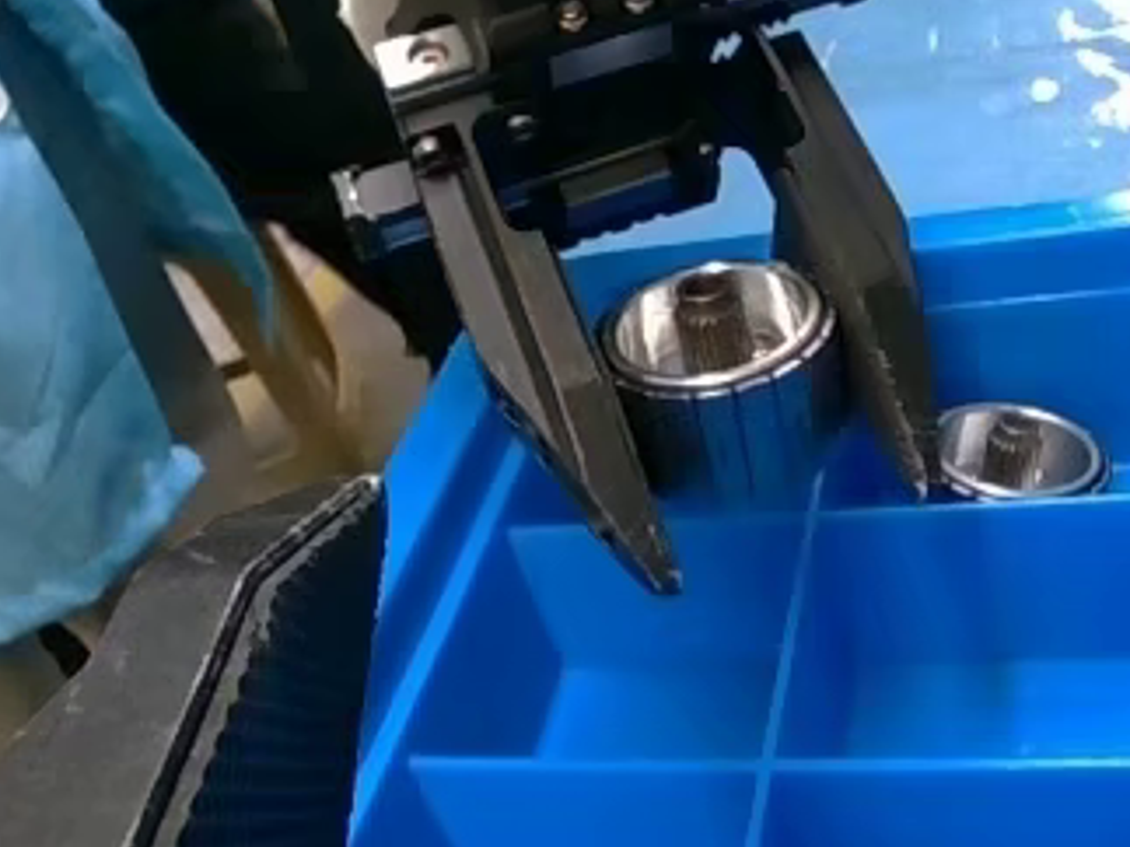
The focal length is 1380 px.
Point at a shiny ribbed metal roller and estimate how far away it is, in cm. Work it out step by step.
Location: (718, 351)
Endpoints: (695, 266), (777, 497)
Size in pixels = sqrt((777 - 695)^2 + (497 - 266)^2) = 245 px
Real size ≈ 3.6 cm
Distance = focal length * real size / size in pixels = 1380 * 3.6 / 245 = 20.3 cm
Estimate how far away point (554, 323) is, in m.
0.190
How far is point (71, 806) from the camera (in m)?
0.064
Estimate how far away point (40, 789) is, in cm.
6.5
